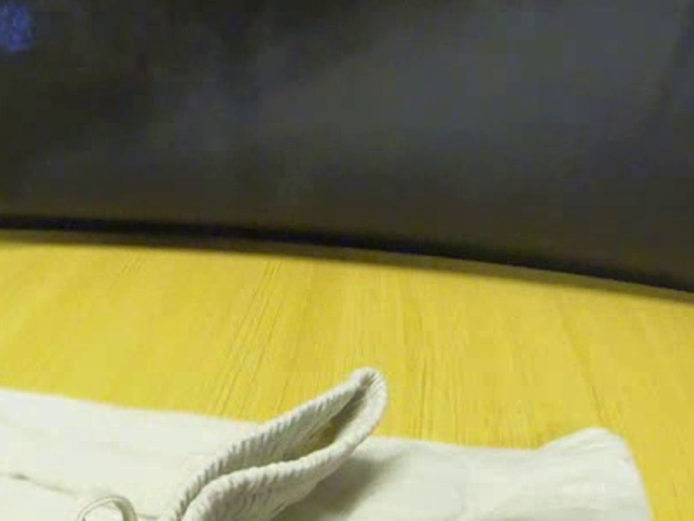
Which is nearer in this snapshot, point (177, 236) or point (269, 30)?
point (269, 30)

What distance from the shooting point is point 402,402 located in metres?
0.340

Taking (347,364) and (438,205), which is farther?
(438,205)

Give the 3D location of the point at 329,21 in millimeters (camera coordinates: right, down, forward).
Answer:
(3, -226, 431)

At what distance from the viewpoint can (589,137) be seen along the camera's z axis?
47.2 cm

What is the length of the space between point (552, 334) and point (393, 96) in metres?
0.253

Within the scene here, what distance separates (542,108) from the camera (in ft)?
1.514

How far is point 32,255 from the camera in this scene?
0.512 meters

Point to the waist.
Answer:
[234, 513]

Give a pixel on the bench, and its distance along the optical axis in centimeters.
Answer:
(424,314), 44.3 centimeters

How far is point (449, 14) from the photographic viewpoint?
1.400 ft

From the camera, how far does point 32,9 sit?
40.0cm

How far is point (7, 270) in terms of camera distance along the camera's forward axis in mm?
477

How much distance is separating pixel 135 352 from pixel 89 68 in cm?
29.8

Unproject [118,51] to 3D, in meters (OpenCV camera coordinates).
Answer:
(-0.183, -0.219, 0.434)

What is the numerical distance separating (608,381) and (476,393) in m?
0.115

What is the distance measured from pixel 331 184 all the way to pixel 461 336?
0.197 meters

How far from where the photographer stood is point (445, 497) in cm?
21.1
